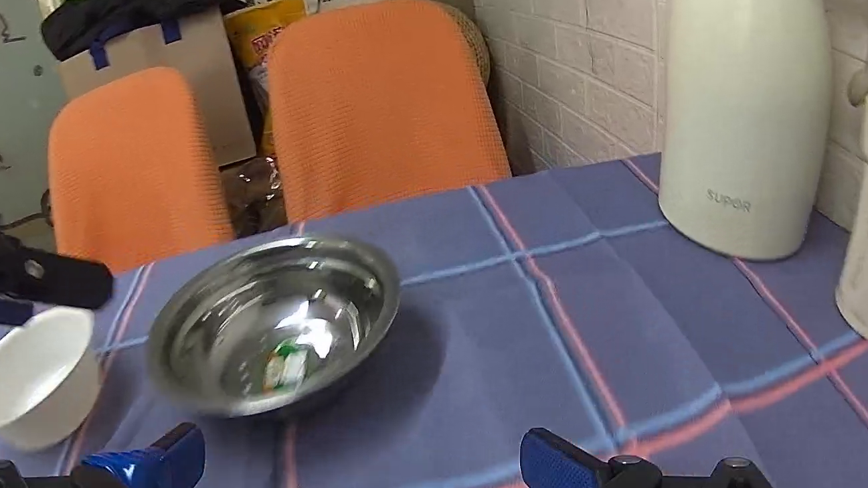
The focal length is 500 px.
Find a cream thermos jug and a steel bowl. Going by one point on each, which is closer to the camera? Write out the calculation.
Cream thermos jug: at (749, 84), depth ~ 21.5 cm
Steel bowl: at (277, 322), depth ~ 29.8 cm
Depths: 21.5 < 29.8
Answer: cream thermos jug
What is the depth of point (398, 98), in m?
0.780
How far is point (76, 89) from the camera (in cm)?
94.6
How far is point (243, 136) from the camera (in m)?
1.049
